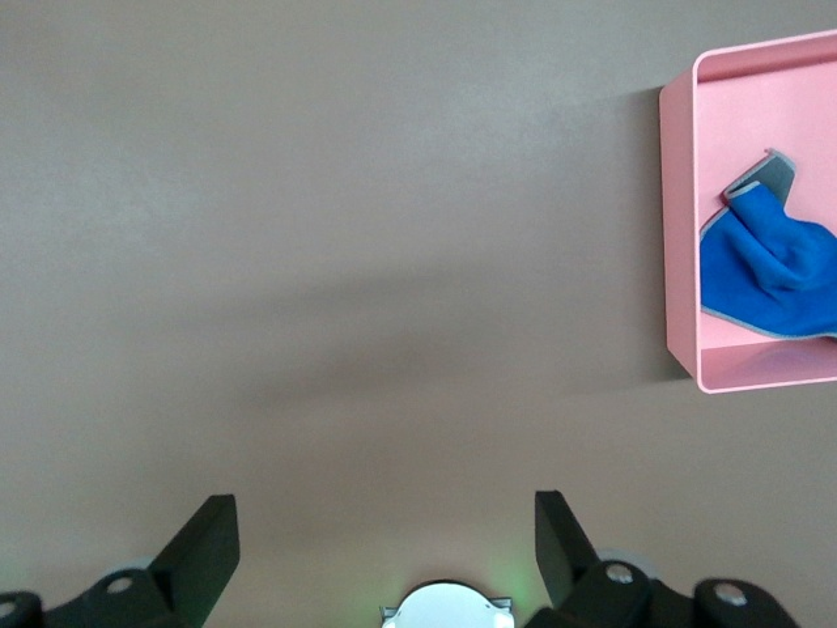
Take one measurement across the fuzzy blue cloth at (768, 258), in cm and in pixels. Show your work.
True span ≈ 19.9 cm
Edges: (768, 158), (768, 334)
Apparent span = 334 - 158 = 176 px
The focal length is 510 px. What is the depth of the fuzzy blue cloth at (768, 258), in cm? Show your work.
Depth = focal length · true span / apparent span = 510 · 19.9 / 176 = 57.7 cm
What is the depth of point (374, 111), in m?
0.559
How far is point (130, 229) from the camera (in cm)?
61.1
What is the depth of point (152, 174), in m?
0.593
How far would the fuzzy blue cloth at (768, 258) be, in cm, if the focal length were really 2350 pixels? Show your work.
Depth = focal length · true span / apparent span = 2350 · 19.9 / 176 = 265.7 cm
